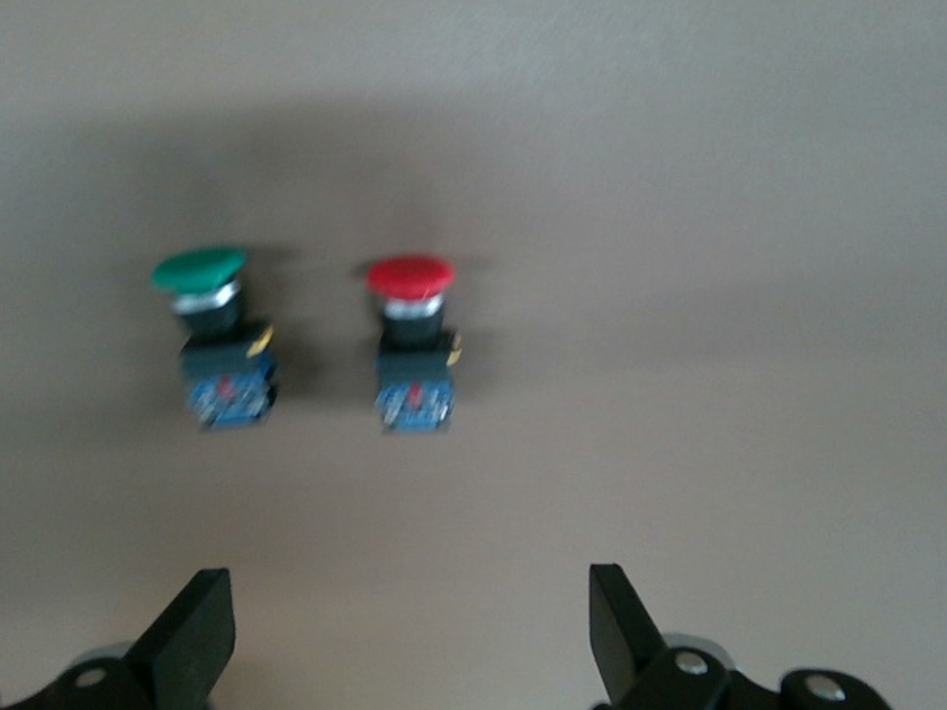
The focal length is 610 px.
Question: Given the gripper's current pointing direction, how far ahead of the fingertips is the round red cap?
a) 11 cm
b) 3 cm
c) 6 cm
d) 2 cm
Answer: a

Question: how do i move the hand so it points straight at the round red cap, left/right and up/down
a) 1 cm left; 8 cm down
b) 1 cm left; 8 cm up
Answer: b

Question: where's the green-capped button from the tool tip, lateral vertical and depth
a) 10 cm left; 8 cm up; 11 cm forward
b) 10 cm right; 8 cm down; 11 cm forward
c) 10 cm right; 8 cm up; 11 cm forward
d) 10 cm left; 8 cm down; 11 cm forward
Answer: a

